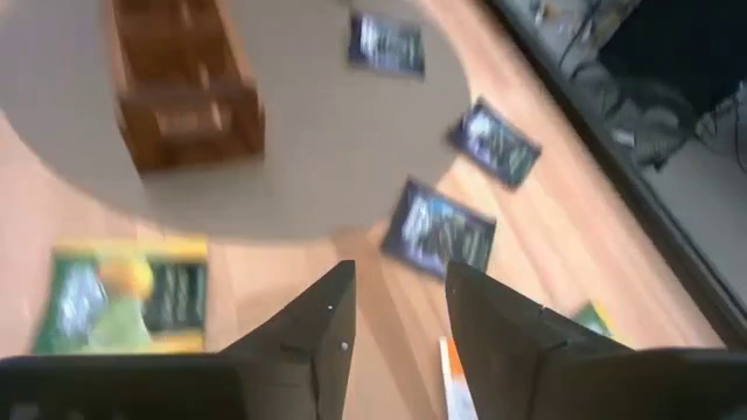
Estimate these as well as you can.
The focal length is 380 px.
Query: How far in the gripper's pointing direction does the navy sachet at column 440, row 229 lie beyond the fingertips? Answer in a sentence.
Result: Moving straight along its axis, the tool tip reaches the level of the navy sachet at column 440, row 229 after 15.4cm.
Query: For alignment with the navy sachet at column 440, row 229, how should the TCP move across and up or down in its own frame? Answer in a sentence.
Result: Aligning the claw with the navy sachet at column 440, row 229 in gripper coordinates takes 3.9cm right and 5.1cm down.
